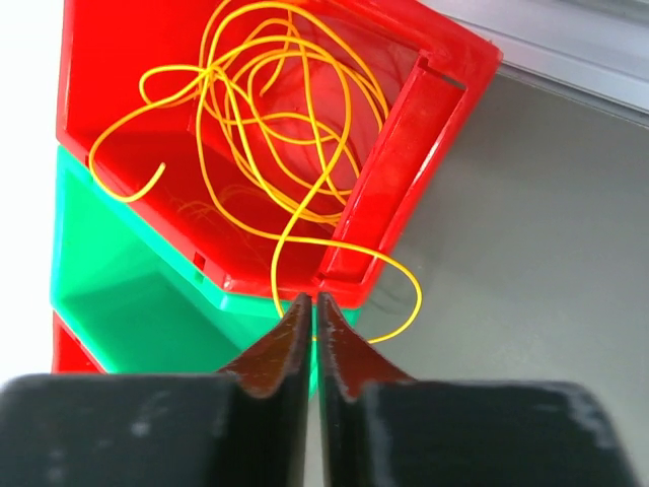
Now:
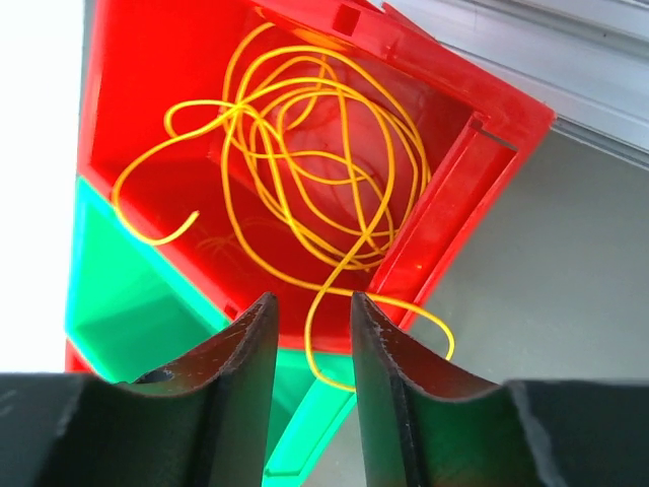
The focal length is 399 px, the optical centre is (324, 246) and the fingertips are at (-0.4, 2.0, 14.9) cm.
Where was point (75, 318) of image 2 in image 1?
[60, 289]
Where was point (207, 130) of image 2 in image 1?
[181, 97]
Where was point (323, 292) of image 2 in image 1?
[289, 241]
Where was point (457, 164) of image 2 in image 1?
[408, 106]
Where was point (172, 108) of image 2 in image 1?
[146, 73]
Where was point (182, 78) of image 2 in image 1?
[155, 44]
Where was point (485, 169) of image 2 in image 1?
[436, 110]
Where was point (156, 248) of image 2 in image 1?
[131, 206]
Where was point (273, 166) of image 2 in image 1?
[240, 127]
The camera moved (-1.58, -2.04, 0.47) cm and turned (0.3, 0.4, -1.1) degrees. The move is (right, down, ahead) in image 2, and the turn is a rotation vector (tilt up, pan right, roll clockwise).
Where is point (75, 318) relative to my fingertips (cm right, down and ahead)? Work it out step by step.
Match in image 1: (60, 289)
Lens distortion: small
With the camera's turn undone = (60, 289) rotated by (-0.3, -0.4, 1.1) degrees = (55, 286)
Disparity in y = 286 - 318 = -32 px
Pixels from centre = 286 - 246 = 40 px
Depth = (focal length × move down - pixels from centre × move ahead) / disparity = (399 × (-2.04) - 40 × 0.47) / (-32) = (-813.96 - 18.8) / (-32) = -832.76 / (-32) = 26.0 cm
Right of the camera ≈ -16.5 cm
Down from the camera ≈ 4.7 cm
Offset = (right, down, depth) - fingertips = (-16.5, 4.7, 26.0) - (-0.4, 2.0, 14.9) = (-16.1, 2.7, 11.1) cm
Between the fingers? no
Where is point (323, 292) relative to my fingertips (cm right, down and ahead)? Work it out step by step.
Match in image 1: (289, 241)
Lens distortion: small
With the camera's turn undone = (289, 241) rotated by (-0.3, -0.4, 1.1) degrees = (286, 242)
Disparity in y = 242 - 292 = -50 px
Pixels from centre = 242 - 246 = -4 px
Depth = (focal length × move down - pixels from centre × move ahead) / disparity = (399 × (-2.04) - (-4) × 0.47) / (-50) = (-813.96 - (-1.88)) / (-50) = -812.08 / (-50) = 16.2 cm
Right of the camera = (x - centre x) × depth / focal length = (323 - 324) × 16.2 / 399 = 0.0 cm
Down from the camera = (y - centre y) × depth / focal length = (292 - 246) × 16.2 / 399 = 1.9 cm
Offset = (right, down, depth) - fingertips = (0.0, 1.9, 16.2) - (-0.4, 2.0, 14.9) = (0.4, -0.1, 1.3) cm
Between the fingers? maybe
